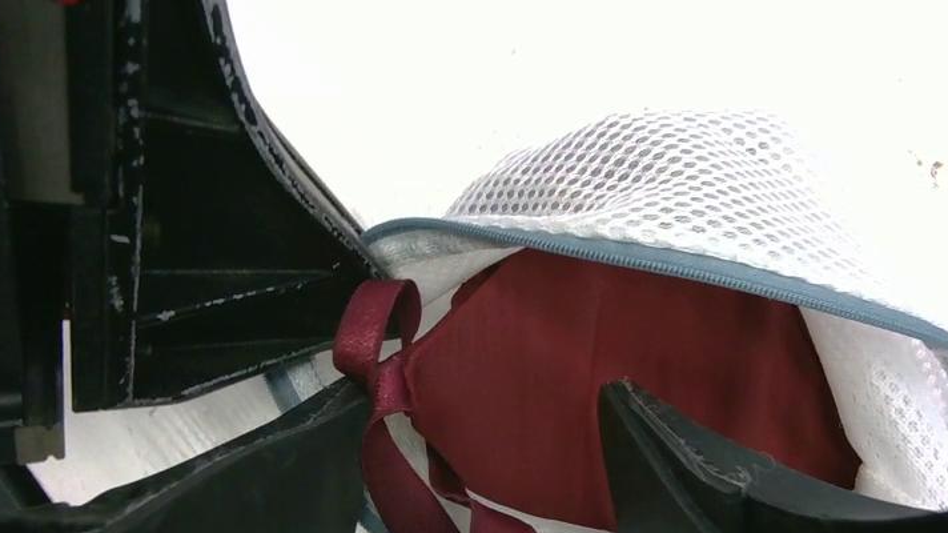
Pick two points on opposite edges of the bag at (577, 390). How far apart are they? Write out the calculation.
True size: about 13.3 cm
Edge pixels: (364, 470), (894, 272)
Size in the image = sqrt((894 - 364)^2 + (470 - 272)^2) = 566 px
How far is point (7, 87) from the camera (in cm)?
7.5
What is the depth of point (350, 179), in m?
0.226
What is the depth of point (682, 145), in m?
0.137
